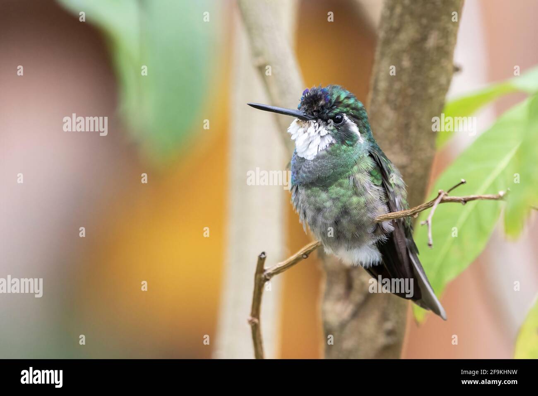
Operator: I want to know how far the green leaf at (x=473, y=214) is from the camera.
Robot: 0.243 meters
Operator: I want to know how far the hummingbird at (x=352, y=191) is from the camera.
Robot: 0.248 meters
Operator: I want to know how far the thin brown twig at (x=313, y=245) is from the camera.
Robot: 0.213 meters
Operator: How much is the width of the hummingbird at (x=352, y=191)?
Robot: 0.035 meters
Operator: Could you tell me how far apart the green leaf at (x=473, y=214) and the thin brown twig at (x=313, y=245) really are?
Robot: 0.060 meters
